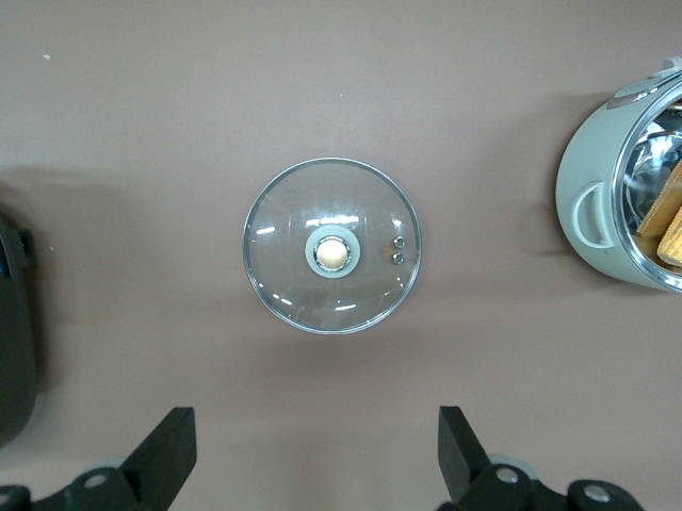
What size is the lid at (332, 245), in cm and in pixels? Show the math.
Physical size ≈ 23.8 cm
Opposite edges: (244, 245), (420, 245)
Size in pixels = 420 − 244 = 176 px
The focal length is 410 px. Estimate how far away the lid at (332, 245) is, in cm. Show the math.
Depth = focal length × physical size ÷ size in pixels = 410 × 23.8 ÷ 176 = 55.4 cm
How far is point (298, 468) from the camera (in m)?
0.612
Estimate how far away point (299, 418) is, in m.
0.600
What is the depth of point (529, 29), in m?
0.520
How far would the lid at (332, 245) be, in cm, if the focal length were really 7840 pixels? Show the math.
Depth = focal length × physical size ÷ size in pixels = 7840 × 23.8 ÷ 176 = 1060.2 cm
